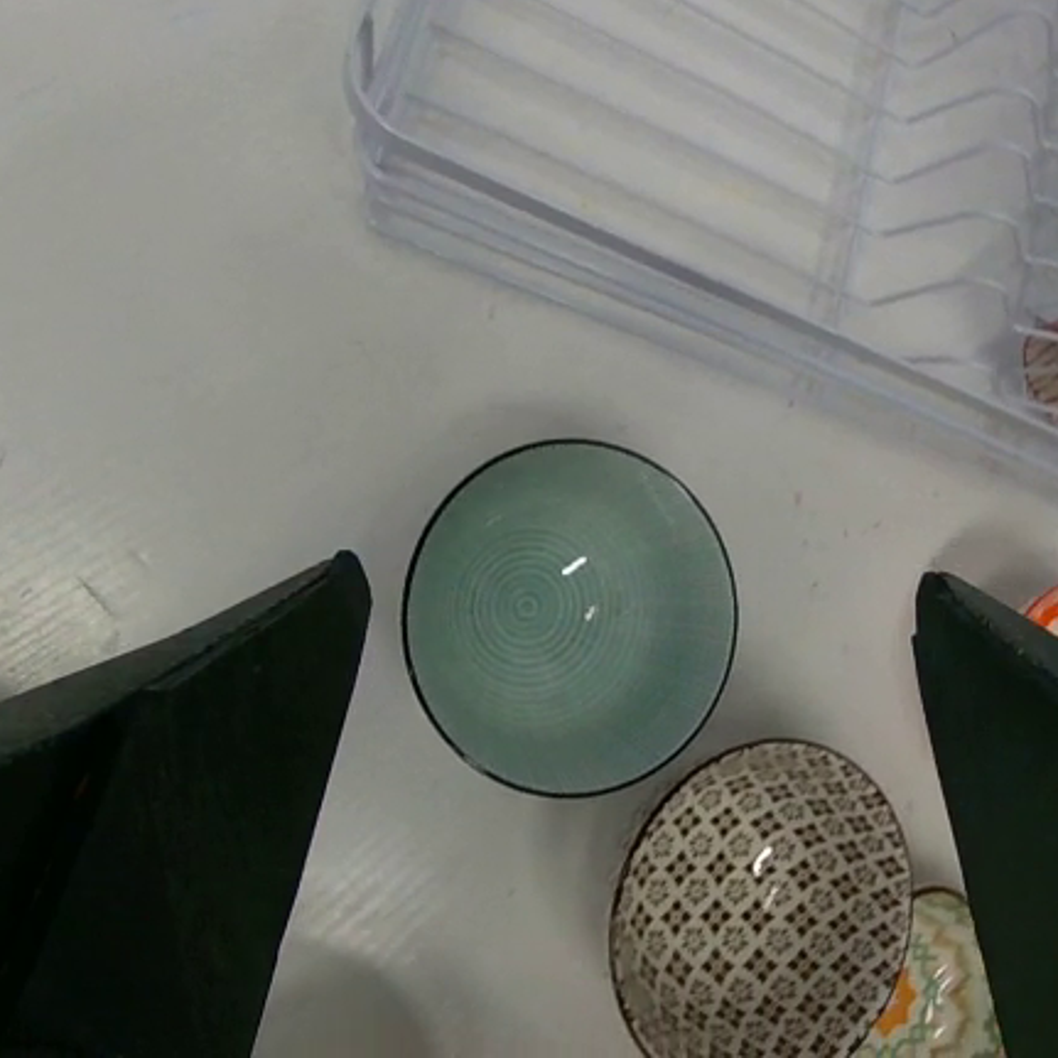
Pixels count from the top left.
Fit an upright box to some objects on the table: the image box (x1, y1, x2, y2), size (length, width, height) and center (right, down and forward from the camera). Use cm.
- green plate: [403, 442, 736, 795], [10.9, 10.7, 5.4], [0.9, 2.9, 33.7] cm

